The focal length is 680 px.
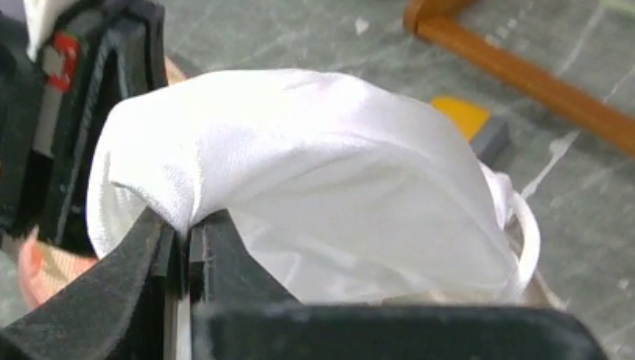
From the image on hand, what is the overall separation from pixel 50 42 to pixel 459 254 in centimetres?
14.7

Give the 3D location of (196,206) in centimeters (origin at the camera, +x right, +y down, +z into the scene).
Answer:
(-2.3, 0.5, 12.7)

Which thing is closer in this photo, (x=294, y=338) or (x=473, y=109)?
(x=294, y=338)

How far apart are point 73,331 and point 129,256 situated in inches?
1.12

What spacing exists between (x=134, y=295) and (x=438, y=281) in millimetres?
99

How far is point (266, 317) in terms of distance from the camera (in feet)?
0.115

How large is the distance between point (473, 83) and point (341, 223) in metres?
0.348

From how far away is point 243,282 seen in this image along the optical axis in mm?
93

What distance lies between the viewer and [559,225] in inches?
16.42

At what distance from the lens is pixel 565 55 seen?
472 millimetres

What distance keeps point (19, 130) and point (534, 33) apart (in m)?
0.370

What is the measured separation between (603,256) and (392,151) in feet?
0.959

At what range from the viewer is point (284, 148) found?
0.457ft

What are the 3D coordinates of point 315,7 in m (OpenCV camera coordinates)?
(-0.003, -0.144, 0.560)

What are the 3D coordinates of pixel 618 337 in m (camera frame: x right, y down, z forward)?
(0.152, 0.080, 0.379)

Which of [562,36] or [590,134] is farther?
[562,36]

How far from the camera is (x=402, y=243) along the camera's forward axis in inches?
6.41

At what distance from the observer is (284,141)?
139 mm

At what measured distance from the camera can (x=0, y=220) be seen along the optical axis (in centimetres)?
25.0

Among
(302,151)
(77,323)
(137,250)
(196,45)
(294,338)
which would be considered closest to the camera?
(294,338)

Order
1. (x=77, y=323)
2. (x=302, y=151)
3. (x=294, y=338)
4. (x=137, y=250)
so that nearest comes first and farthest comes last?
(x=294, y=338) < (x=77, y=323) < (x=137, y=250) < (x=302, y=151)

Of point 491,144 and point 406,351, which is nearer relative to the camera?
point 406,351

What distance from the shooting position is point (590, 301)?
0.391 m
